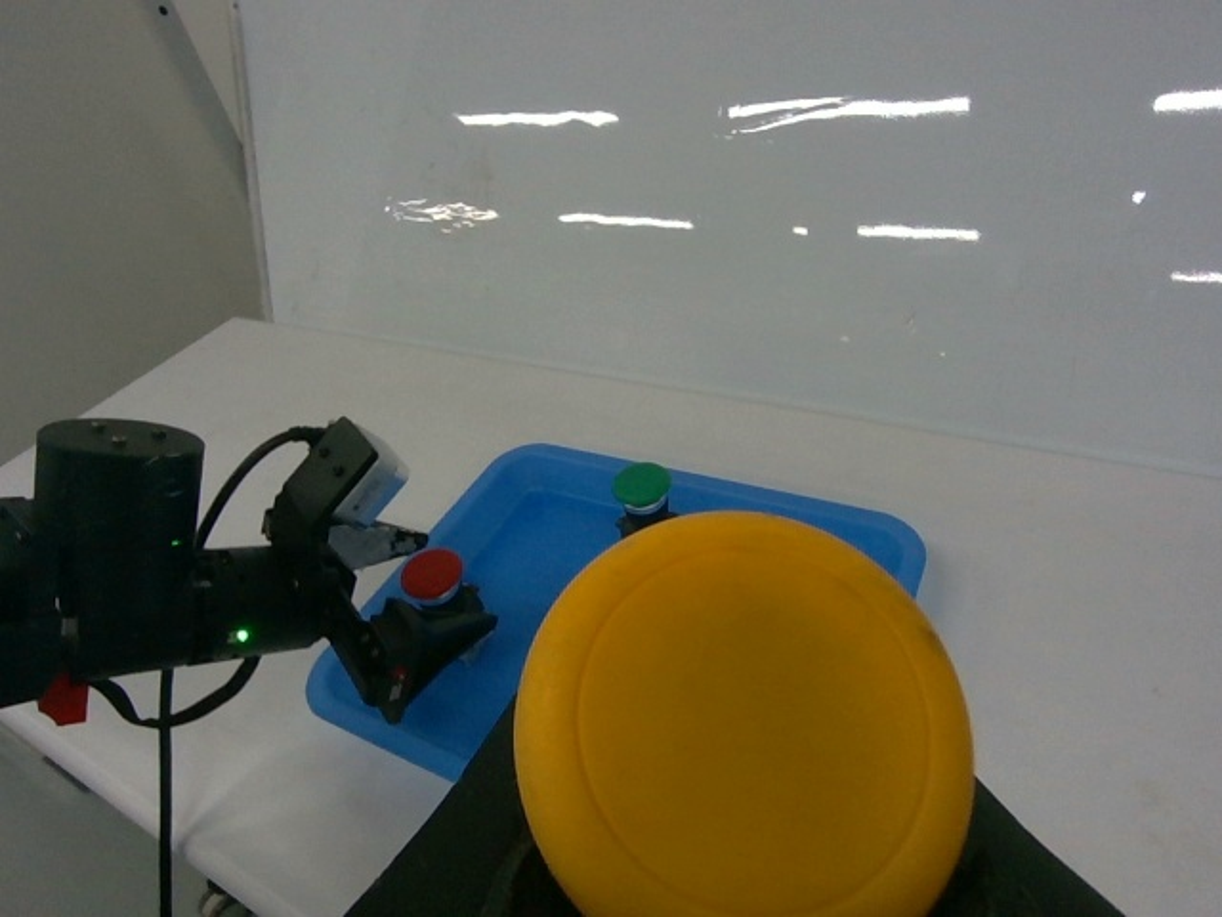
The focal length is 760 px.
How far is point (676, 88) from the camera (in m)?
0.621
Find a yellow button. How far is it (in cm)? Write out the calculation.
Location: (745, 717)
Opposite edges: (514, 714), (969, 714)
Size in pixels = 969 - 514 = 455 px
True size ≈ 4.0 cm
Distance from the camera = focal length · true size / size in pixels = 760 · 4.0 / 455 = 6.7 cm
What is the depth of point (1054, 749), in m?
0.391
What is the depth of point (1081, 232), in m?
0.513
